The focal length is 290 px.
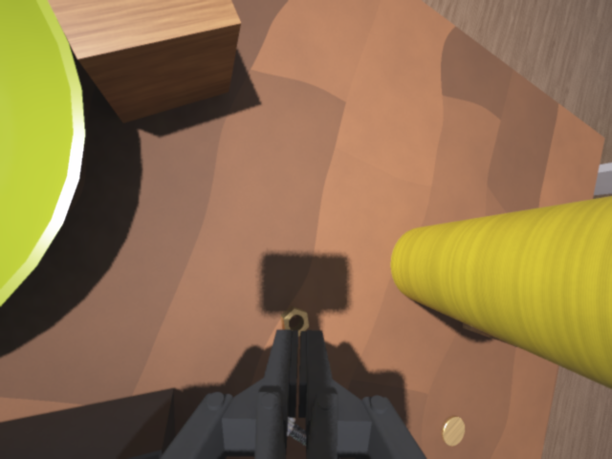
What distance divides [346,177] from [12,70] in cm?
14.9

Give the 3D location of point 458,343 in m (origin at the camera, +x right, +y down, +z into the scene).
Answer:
(0.102, 0.076, 0.195)

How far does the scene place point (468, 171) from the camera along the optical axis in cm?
20.0

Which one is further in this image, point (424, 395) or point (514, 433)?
point (514, 433)

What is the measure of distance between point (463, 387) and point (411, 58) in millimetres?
218

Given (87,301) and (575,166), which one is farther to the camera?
(575,166)

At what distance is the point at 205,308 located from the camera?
0.14m

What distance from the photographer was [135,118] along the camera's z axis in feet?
0.43

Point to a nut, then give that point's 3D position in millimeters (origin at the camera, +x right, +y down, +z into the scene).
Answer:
[301, 322], at (-2, 49, 155)

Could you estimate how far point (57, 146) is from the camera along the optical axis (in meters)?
0.10

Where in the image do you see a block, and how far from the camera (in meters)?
(152, 50), 0.093 meters

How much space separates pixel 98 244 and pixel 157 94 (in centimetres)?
6.9

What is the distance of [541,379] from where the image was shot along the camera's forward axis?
22.1cm

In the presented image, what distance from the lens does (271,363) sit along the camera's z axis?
0.322 feet

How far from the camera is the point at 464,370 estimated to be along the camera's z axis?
0.642 feet

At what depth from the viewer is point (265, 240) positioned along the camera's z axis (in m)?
0.15

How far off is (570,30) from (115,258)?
7.353 ft

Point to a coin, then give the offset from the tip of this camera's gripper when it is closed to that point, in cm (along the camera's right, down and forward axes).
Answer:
(452, 430), offset (9.8, 8.4, 7.2)

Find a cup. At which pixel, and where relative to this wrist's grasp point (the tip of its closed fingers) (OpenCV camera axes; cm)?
[522, 279], offset (7.5, -3.0, -2.0)

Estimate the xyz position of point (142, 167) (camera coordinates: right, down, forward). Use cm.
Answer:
(-7.5, -2.8, 13.4)
